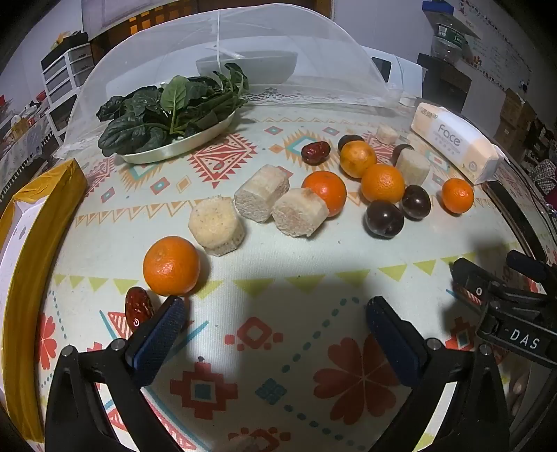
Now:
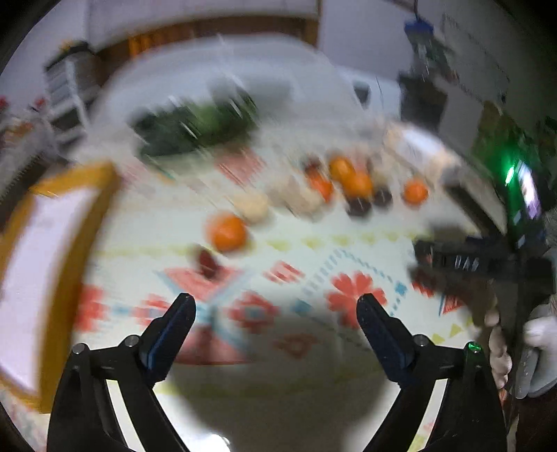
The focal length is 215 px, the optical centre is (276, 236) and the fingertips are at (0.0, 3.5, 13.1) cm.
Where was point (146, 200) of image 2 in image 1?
[104, 207]
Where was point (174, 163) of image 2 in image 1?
[140, 158]
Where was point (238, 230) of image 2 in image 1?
[188, 261]
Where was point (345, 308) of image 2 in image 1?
[341, 394]
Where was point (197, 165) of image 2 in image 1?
[170, 158]
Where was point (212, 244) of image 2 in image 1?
[149, 283]
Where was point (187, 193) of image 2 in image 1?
[147, 198]
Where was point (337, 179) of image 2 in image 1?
[350, 174]
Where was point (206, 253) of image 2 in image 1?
[138, 298]
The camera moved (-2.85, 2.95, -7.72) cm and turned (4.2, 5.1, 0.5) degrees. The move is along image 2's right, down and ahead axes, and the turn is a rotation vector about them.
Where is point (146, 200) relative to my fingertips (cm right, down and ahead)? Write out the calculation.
Same point in image 1: (104, 207)
Lens distortion: too large to triangulate
Estimated depth ≈ 23.3 cm
Right of the camera ≈ -16.5 cm
Down from the camera ≈ -4.5 cm
From the fingertips = (right, down, depth) - fingertips = (-16.5, -4.5, 23.3) - (0.0, 3.5, 13.1) = (-16.5, -8.0, 10.2) cm
Would the fingertips close on that exact spot? no
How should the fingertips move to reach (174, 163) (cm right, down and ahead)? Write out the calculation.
Same point in image 1: (140, 158)
Lens distortion: too large to triangulate
Estimated depth ≈ 26.3 cm
Right of the camera ≈ -14.3 cm
Down from the camera ≈ -10.1 cm
From the fingertips = (right, down, depth) - fingertips = (-14.3, -10.1, 26.3) - (0.0, 3.5, 13.1) = (-14.3, -13.6, 13.2) cm
Would the fingertips close on that exact spot? no
